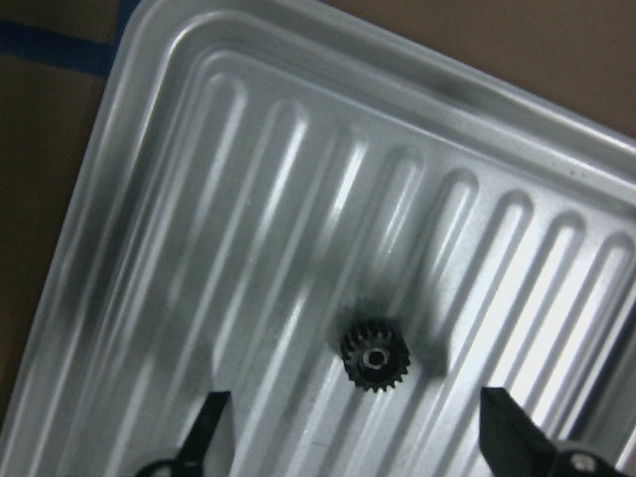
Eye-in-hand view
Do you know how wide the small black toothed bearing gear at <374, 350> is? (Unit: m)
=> That'd be about 0.022 metres.
